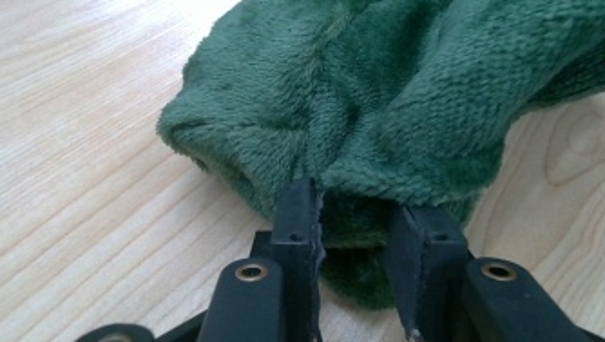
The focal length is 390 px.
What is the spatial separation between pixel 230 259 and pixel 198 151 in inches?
1.76

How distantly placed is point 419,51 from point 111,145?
0.407 feet

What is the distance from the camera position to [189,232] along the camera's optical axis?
0.14 metres

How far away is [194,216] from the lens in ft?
0.46

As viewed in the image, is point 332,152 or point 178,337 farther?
point 332,152

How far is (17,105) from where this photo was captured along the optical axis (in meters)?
0.18

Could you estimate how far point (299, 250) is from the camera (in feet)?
0.24

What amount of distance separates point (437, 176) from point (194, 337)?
60 mm

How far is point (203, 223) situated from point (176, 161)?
0.03m

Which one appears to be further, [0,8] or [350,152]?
[0,8]

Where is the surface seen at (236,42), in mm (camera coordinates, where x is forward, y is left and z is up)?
(108, 18, 35)

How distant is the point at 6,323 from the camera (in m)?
0.12

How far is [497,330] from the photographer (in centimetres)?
5.6

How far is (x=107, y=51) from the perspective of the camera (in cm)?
19.3

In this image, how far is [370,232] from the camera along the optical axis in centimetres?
9.4

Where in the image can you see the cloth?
(397, 87)

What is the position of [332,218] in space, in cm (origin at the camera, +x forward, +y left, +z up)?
(9.5, -0.7, -1.2)
